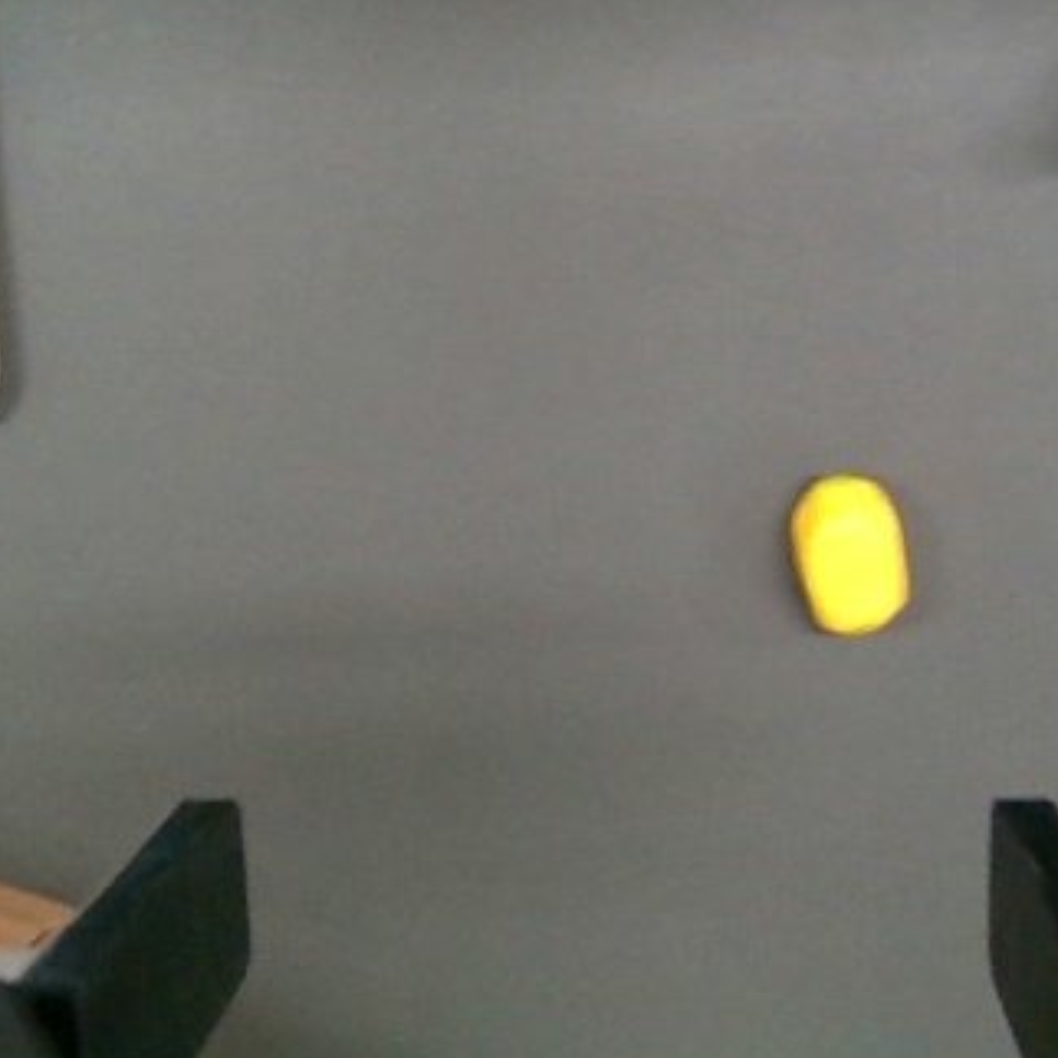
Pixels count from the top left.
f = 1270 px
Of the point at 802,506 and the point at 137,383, the point at 802,506 is higher.
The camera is 63.3 cm above the table.
